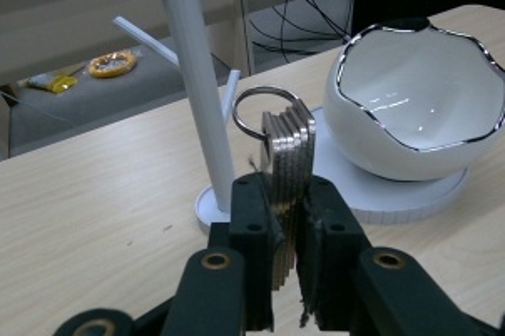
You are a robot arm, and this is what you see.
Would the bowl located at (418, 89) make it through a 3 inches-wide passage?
No
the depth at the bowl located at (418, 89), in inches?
12.9 inches
